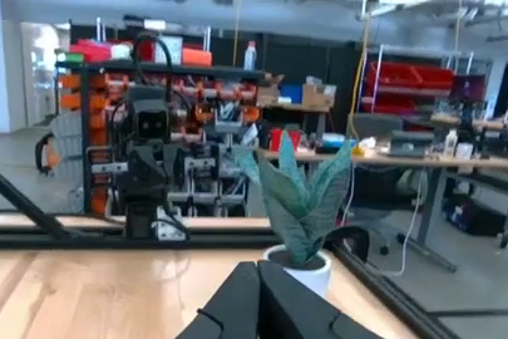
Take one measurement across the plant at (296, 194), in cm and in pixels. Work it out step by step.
Physical size ≈ 11.3 cm
Opposite edges: (267, 211), (349, 165)
Size in pixels = √((349 − 267)² + (211 − 165)²) = 94 px
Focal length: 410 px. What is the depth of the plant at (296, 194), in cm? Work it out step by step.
Depth = focal length × physical size / size in pixels = 410 × 11.3 / 94 = 49.3 cm
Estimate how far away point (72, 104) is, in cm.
267.4
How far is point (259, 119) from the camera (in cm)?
250.9
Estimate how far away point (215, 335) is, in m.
0.065
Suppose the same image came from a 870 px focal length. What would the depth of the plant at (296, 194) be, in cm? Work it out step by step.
Depth = focal length × physical size / size in pixels = 870 × 11.3 / 94 = 104.6 cm
